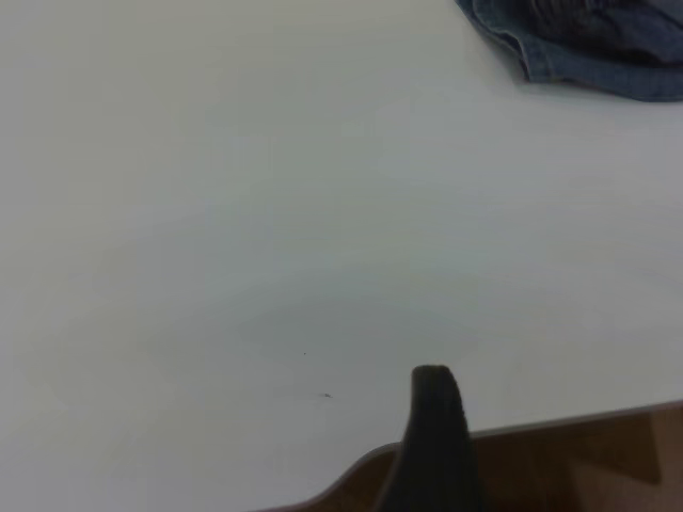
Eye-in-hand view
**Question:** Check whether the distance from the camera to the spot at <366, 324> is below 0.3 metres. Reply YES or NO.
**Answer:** NO

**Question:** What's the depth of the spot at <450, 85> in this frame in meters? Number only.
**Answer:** 0.541

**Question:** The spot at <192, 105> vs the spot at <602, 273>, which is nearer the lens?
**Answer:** spot at <602, 273>

